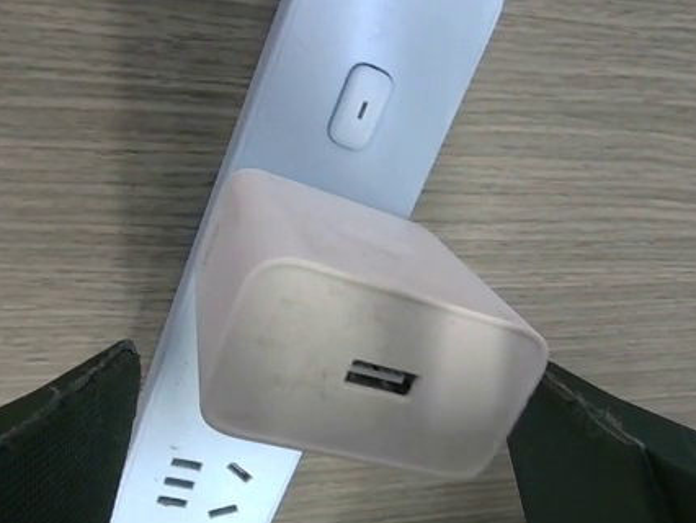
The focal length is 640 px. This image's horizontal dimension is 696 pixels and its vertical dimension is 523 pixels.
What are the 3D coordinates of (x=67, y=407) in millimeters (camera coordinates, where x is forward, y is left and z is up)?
(105, 47, -24)

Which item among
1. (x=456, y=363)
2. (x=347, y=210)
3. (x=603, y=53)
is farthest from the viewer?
(x=603, y=53)

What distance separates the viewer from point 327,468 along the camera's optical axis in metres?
0.21

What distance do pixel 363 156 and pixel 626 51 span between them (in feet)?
0.29

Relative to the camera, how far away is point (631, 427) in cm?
9.3

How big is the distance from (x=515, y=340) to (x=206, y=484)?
4.04 inches

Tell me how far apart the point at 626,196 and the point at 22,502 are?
18.0cm

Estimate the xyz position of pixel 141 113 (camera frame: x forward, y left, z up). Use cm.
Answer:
(15.7, 5.1, 3.6)

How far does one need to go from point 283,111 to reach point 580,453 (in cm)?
8.8

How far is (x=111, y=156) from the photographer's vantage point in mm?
159

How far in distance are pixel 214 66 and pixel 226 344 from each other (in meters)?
0.09

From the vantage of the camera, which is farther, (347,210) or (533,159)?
(533,159)

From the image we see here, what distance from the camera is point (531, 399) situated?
4.81 inches

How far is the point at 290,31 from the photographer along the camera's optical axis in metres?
0.13

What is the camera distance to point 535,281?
202mm

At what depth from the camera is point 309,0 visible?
131 mm

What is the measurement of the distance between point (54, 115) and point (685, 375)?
222 millimetres

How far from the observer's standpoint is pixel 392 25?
136 mm

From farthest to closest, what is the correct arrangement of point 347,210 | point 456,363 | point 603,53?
point 603,53 → point 347,210 → point 456,363

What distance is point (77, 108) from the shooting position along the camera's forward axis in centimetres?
15.3

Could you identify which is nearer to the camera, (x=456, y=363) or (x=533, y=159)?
(x=456, y=363)

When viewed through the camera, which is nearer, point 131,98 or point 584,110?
point 131,98

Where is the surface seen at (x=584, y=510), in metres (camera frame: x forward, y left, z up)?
(0.100, -0.037, -0.039)
